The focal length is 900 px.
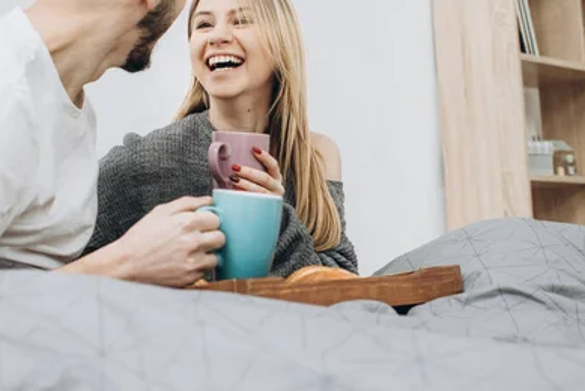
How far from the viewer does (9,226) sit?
3.45 ft

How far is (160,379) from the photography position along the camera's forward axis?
590mm

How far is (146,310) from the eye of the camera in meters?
0.64

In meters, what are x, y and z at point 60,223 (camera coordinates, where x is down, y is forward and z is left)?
(0.03, 1.11, 0.29)

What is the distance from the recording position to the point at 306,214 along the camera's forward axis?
6.03 ft

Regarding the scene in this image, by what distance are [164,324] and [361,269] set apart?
7.17 feet

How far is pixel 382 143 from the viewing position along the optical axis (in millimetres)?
2887

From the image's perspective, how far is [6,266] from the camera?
1.08 metres

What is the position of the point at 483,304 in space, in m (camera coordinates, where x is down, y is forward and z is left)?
(0.13, 1.05, -0.22)

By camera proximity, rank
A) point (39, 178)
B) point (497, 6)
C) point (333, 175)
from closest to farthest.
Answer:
point (39, 178) → point (333, 175) → point (497, 6)

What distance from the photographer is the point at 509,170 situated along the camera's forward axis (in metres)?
2.88

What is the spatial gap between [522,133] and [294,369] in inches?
93.7

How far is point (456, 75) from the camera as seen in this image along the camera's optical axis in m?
3.00

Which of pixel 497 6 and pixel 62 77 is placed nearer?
pixel 62 77

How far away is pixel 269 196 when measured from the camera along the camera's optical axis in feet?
3.36

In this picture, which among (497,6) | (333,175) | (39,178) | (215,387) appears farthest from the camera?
(497,6)

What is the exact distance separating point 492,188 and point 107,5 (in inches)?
75.6

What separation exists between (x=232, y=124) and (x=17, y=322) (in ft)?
4.15

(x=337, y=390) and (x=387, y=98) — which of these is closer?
(x=337, y=390)

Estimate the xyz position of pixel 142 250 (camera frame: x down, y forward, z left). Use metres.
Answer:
(0.06, 0.96, 0.16)

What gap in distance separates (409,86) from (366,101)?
229 mm

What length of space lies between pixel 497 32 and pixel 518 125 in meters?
0.31
